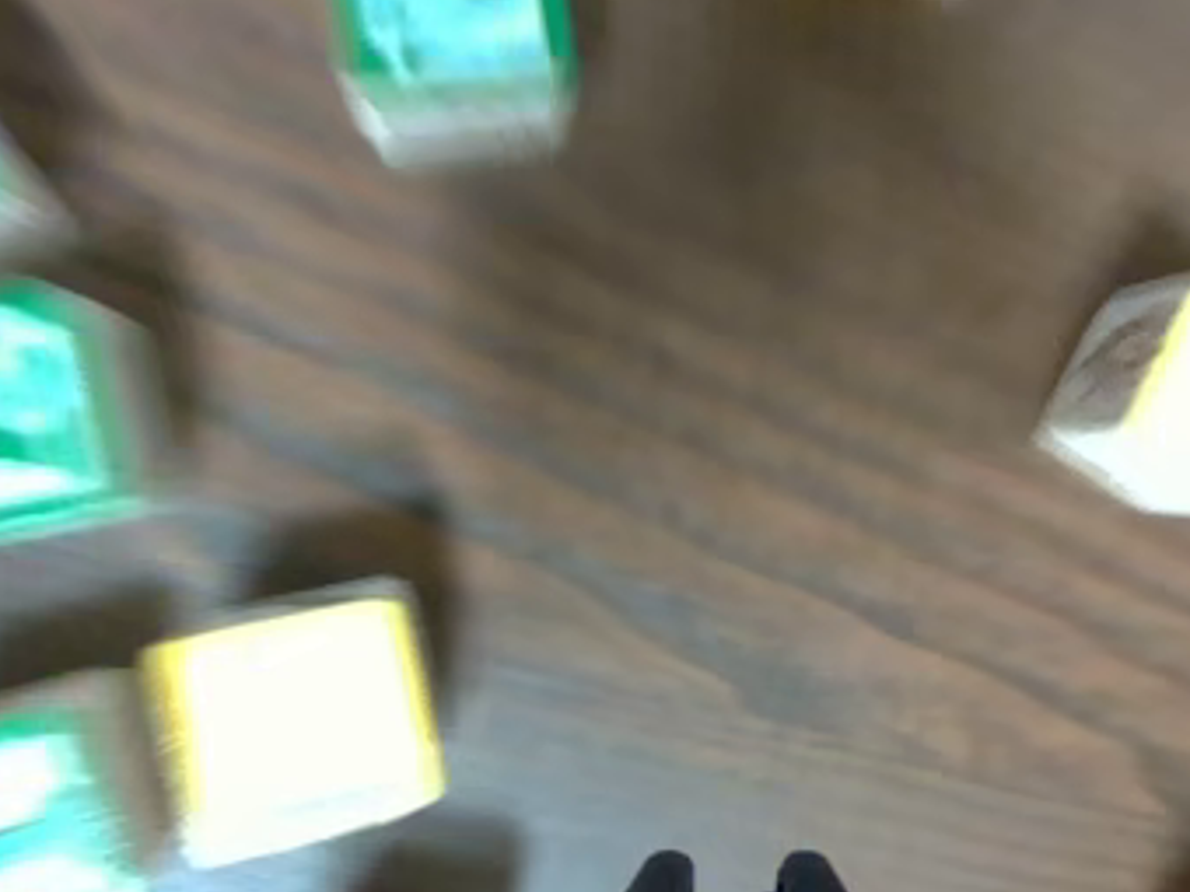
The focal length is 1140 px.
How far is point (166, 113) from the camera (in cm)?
17.5
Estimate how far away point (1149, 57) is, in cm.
21.0
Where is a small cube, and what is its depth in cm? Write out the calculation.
Pixel: (285, 690)
Endpoints: (271, 603), (321, 839)
Span in pixels = sqrt((321 - 271)^2 + (839 - 603)^2) = 241 px
Real span ≈ 3.3 cm
Depth = focal length * real span / span in pixels = 1140 * 3.3 / 241 = 15.6 cm
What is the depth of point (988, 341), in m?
0.21
